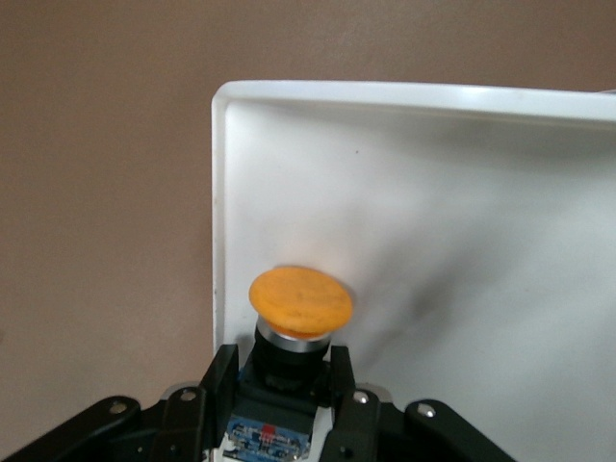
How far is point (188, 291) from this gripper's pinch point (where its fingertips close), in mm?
284

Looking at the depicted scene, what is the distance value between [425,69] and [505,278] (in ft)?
0.808

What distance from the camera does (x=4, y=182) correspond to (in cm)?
40.8

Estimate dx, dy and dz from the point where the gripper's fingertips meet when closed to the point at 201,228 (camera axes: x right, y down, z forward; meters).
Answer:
(-0.104, -0.064, 0.229)

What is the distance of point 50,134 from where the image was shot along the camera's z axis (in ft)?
1.258

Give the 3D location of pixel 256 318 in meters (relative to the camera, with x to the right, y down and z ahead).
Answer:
(-0.023, 0.036, 0.157)

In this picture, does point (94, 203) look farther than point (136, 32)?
Yes

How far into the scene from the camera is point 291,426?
126mm

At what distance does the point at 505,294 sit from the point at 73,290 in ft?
1.539

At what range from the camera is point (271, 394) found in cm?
12.9

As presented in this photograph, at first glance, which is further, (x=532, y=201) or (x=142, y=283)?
(x=142, y=283)

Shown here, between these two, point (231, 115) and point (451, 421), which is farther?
point (231, 115)

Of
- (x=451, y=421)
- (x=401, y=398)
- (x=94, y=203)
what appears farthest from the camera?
(x=94, y=203)

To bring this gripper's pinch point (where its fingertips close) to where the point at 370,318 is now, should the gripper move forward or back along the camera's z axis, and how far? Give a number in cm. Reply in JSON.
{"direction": "back", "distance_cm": 1.8}

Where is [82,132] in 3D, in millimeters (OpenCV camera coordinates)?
(-234, -103, 378)

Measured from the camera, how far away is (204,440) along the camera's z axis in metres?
0.099

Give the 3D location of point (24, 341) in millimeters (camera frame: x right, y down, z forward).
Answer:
(-367, 140, 474)

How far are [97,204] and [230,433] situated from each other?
1.167ft

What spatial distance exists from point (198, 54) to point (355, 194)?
0.285 m

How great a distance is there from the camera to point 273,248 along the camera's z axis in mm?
144

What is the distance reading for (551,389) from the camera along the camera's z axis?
0.464 feet

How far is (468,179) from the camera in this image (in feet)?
0.388

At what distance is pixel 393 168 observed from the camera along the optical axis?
4.82 inches

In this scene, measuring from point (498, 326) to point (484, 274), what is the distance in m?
0.022

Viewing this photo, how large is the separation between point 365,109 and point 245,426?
111 millimetres

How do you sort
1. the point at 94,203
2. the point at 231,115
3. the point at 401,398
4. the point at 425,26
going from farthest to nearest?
the point at 94,203 → the point at 425,26 → the point at 401,398 → the point at 231,115

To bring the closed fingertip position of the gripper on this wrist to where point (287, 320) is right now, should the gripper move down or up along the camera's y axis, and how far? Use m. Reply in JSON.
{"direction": "up", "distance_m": 0.032}
